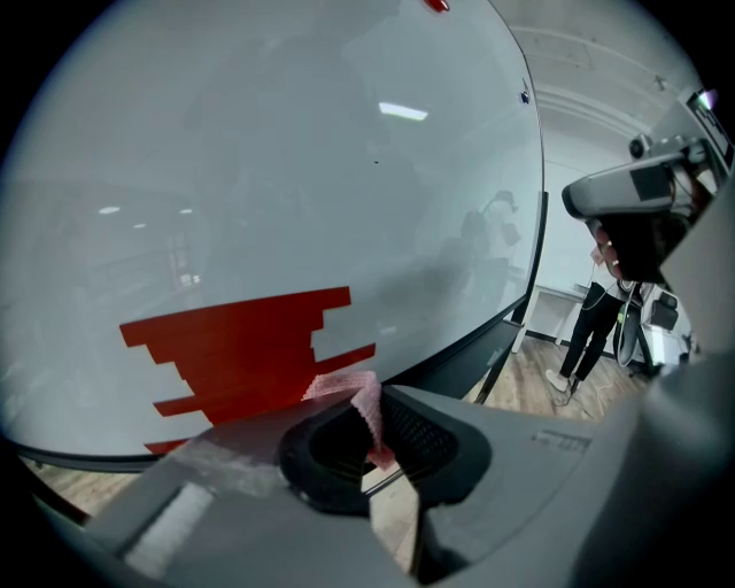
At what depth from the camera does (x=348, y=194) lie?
0.301 feet

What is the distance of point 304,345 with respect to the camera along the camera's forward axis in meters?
0.10

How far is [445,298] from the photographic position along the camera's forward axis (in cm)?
17.5

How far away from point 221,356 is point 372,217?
4.72 inches

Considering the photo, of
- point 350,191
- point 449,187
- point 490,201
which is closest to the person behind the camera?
point 350,191

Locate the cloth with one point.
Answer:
(362,397)

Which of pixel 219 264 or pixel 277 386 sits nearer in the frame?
pixel 219 264

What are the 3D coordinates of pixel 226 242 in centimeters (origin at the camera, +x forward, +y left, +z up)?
(6.6, 6.8, 2.6)

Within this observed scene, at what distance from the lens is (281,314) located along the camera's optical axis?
0.09 m

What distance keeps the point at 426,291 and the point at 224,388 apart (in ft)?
0.55

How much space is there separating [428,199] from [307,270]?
0.11 metres

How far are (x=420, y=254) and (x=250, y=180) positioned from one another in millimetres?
126

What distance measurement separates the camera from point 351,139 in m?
0.08

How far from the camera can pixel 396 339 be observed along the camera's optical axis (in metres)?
0.15

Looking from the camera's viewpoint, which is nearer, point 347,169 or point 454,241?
point 347,169

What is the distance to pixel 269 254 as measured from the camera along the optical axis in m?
0.08

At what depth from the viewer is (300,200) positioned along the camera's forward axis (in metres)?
0.08

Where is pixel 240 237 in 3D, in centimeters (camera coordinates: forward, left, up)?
(6.9, 6.3, 2.9)
